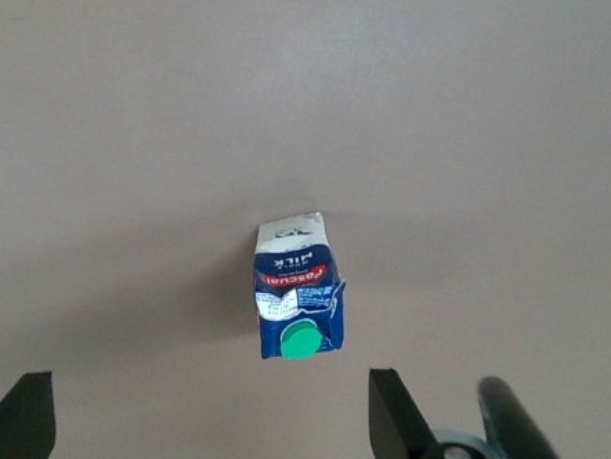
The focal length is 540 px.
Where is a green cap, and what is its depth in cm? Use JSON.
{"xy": [300, 340], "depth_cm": 42.8}
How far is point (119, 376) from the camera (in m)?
0.651
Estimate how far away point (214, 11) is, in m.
0.597
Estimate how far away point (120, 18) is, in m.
0.601
